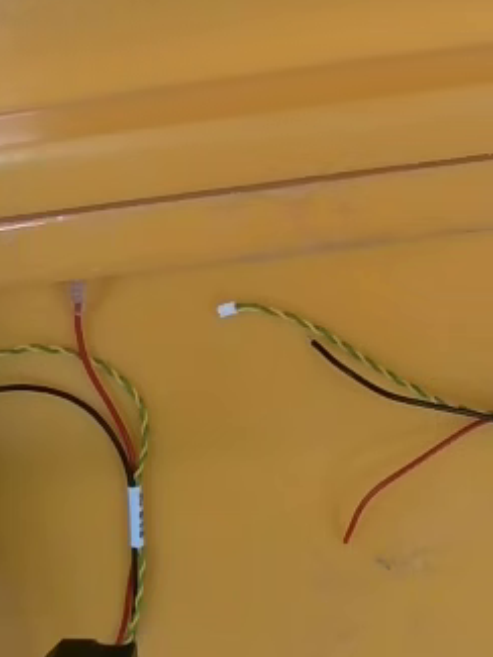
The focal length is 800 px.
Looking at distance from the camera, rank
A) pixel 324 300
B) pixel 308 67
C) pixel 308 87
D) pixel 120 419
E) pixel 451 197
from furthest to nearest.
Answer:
pixel 120 419 → pixel 324 300 → pixel 308 67 → pixel 308 87 → pixel 451 197

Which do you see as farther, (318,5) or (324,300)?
(324,300)

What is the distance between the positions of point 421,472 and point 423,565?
0.037 m

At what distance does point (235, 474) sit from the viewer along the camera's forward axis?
0.895ft

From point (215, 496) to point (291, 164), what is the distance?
0.463ft

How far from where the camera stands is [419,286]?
9.59 inches

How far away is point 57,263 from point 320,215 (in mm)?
60

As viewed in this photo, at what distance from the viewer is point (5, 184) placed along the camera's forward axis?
0.180 meters

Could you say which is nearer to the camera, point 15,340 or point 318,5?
point 318,5

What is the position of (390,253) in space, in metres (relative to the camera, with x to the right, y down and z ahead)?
(0.044, -0.023, 0.241)

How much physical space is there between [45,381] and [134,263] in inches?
3.88

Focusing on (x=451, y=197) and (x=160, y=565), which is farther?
(x=160, y=565)

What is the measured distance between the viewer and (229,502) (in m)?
0.277

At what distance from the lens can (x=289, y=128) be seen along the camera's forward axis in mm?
170

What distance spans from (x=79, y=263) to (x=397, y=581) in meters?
0.169

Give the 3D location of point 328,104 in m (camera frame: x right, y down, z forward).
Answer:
(0.018, -0.049, 0.170)

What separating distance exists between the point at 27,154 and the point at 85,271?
0.029 m

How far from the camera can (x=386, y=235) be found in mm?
174

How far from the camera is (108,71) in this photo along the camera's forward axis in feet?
0.755

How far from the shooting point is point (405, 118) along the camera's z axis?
166mm

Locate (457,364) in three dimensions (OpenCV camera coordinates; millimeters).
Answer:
(68, 11, 251)

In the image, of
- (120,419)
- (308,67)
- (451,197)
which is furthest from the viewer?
(120,419)

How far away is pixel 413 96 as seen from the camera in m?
0.165
